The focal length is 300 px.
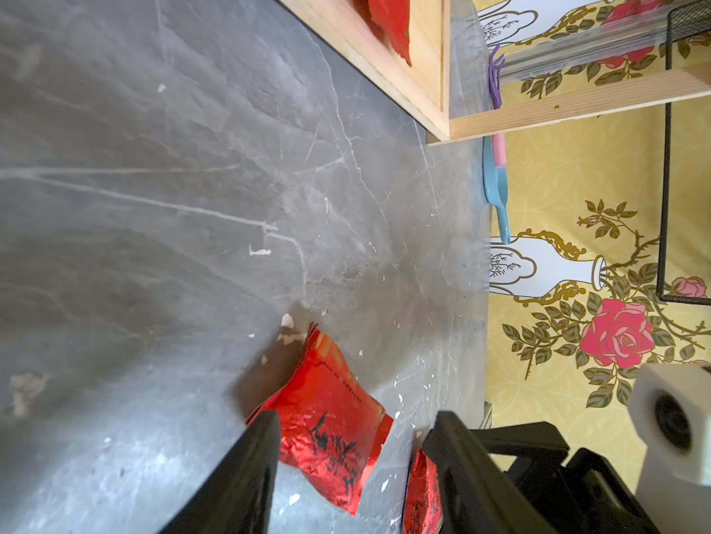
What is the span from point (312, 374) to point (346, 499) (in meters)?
0.073

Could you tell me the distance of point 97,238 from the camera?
0.092 m

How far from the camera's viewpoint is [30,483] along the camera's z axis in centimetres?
8.3

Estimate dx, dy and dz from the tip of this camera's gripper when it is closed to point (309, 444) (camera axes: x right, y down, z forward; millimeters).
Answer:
(-20, 30, 46)

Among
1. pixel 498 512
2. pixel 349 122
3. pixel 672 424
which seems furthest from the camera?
pixel 349 122

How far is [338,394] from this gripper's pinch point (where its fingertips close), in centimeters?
6.5

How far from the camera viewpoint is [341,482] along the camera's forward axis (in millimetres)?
159

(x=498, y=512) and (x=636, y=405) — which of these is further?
(x=636, y=405)

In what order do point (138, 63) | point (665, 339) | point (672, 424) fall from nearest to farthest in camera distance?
1. point (138, 63)
2. point (672, 424)
3. point (665, 339)

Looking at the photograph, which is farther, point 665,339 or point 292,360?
point 665,339

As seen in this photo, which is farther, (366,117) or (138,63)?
(366,117)

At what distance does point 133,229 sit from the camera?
10.0 centimetres

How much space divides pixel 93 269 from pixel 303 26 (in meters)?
0.154

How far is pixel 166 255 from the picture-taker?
0.359ft

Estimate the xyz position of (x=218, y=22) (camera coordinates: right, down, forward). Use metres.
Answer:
(-0.057, -0.095, 0.121)

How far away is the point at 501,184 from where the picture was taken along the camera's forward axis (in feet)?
2.009

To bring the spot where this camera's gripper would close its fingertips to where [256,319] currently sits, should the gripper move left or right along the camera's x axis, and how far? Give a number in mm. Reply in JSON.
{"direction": "left", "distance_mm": 47}

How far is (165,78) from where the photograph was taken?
0.106 meters

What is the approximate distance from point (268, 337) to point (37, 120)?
110 mm

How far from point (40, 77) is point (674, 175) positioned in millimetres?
835

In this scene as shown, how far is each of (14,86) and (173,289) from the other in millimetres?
67

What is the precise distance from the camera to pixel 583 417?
0.636 meters

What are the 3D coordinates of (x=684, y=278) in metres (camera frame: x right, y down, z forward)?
(0.601, 0.020, 0.552)

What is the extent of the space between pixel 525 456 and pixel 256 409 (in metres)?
0.149

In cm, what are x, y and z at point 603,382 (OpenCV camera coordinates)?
(50.4, 21.9, 61.8)

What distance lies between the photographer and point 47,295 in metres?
0.084

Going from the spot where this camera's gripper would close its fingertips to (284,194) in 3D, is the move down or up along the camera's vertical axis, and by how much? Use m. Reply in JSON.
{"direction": "up", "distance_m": 0.084}
